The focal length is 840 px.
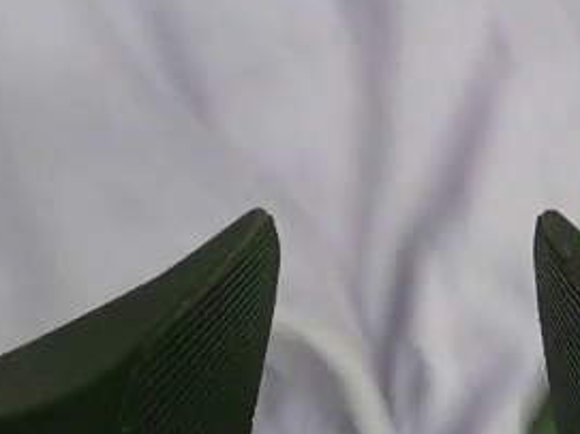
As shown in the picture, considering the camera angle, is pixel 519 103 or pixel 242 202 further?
pixel 519 103

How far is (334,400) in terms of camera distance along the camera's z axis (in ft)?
1.013

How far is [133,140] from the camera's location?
0.286 m

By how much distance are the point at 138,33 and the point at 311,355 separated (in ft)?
0.420

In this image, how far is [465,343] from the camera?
323mm

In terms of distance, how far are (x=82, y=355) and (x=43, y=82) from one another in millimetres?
198

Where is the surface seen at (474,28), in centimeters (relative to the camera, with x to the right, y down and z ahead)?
(7.4, -7.6, 32.7)

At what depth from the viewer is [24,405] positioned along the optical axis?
72mm

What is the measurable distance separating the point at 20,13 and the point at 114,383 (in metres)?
0.210

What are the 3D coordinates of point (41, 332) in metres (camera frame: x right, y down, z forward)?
(-0.076, 0.035, 0.285)

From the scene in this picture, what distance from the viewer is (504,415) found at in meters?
0.334

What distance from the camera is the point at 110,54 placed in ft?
0.913

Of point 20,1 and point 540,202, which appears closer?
point 20,1

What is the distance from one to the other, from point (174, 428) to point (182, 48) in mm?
204

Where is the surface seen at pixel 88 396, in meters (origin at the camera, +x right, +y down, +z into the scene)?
(-0.017, 0.015, 0.078)

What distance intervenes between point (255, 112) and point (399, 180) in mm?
64

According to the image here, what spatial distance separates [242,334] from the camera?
13.0 centimetres

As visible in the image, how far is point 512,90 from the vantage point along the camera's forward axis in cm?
33.5

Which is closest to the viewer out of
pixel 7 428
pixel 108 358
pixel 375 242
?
pixel 7 428

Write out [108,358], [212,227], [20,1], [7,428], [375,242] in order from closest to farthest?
[7,428] < [108,358] < [20,1] < [212,227] < [375,242]

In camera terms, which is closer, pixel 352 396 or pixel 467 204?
pixel 352 396

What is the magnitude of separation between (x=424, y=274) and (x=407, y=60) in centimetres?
8.4

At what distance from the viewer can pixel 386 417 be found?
0.317m
